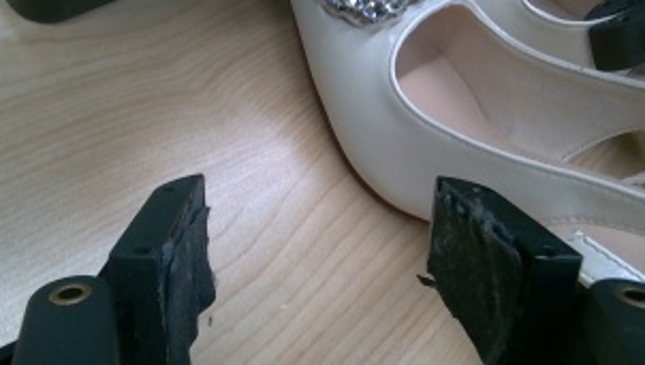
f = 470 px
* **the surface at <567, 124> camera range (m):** 0.185
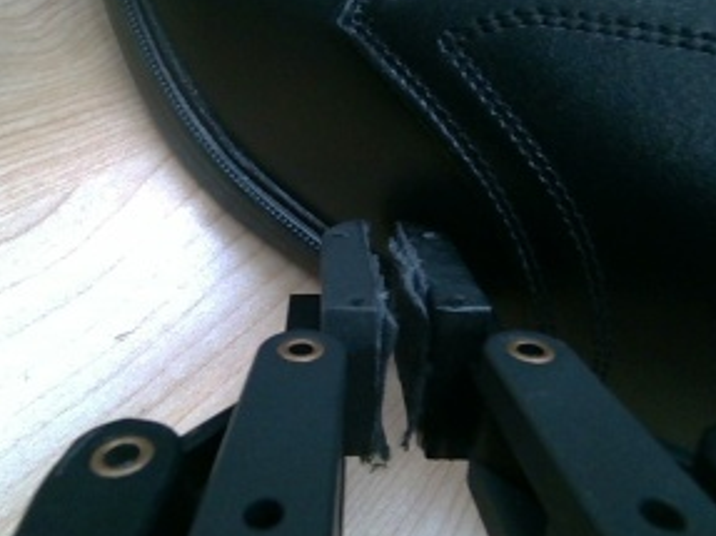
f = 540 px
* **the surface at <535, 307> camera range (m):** 0.085
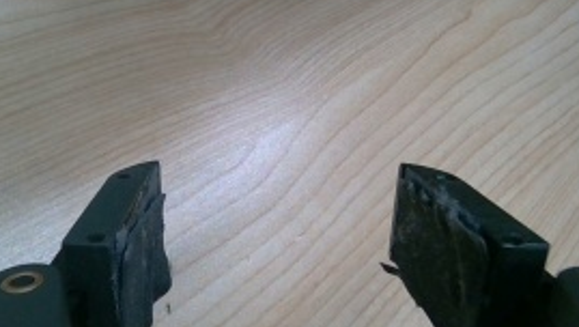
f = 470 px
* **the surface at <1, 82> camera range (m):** 0.139
